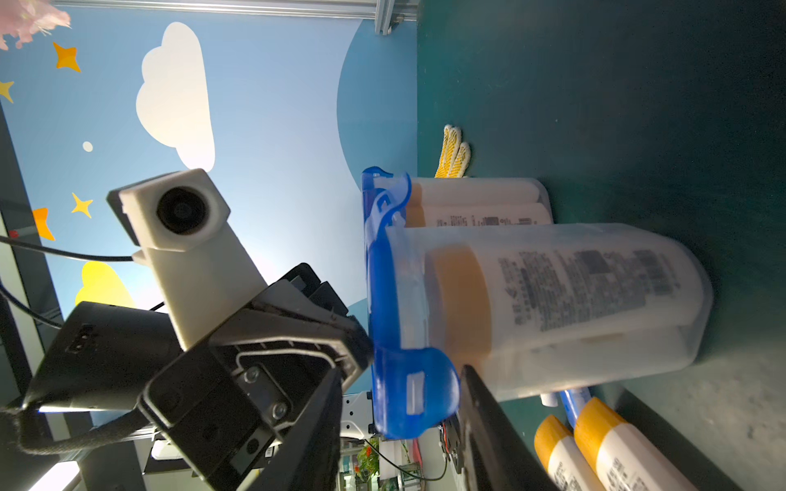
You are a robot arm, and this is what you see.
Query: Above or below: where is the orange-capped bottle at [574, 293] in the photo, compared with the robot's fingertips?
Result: above
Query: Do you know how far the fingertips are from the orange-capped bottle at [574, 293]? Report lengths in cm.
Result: 8.0cm
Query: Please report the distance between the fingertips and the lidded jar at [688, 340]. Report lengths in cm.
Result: 13.1cm
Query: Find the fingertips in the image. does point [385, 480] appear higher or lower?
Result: lower
